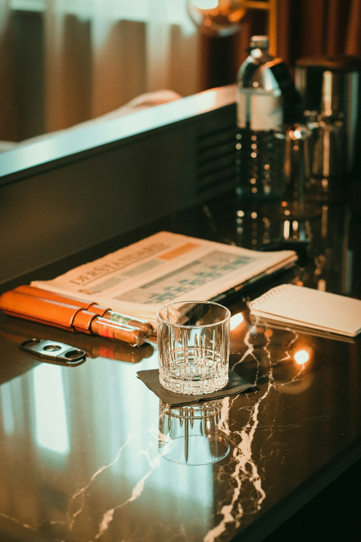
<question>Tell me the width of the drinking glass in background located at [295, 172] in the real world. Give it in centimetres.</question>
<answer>Approximately 5.3 cm</answer>
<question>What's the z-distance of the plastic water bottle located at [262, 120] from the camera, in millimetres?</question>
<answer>Approximately 1770 mm</answer>
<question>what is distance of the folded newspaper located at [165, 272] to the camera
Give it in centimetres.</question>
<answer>Approximately 145.4 cm</answer>
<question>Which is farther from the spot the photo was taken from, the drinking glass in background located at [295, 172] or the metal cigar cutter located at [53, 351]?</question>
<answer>The drinking glass in background</answer>
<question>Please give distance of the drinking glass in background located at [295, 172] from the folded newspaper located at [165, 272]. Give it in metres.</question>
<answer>Approximately 0.416 m</answer>
